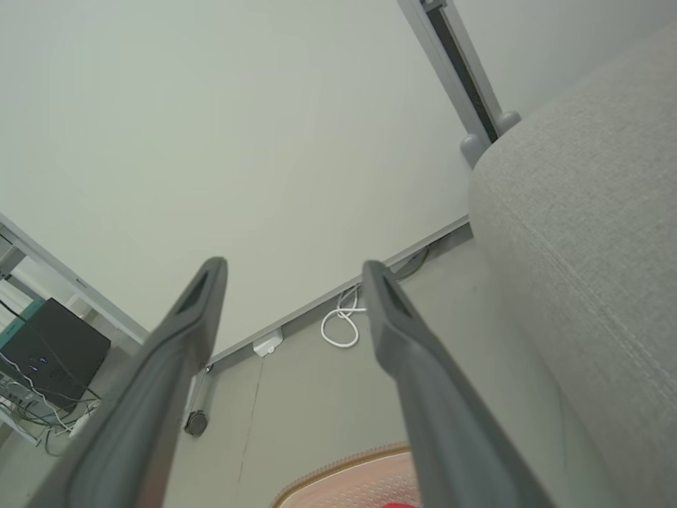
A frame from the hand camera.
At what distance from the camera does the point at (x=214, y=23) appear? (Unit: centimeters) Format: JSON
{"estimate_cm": 57.3}
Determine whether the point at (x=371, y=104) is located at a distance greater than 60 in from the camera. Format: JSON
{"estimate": false}
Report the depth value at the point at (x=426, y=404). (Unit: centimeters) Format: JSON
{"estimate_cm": 6.7}
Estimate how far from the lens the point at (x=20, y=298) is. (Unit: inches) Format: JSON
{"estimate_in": 76.0}
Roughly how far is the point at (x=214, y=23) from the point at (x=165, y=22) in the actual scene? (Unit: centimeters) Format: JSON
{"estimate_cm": 8.7}
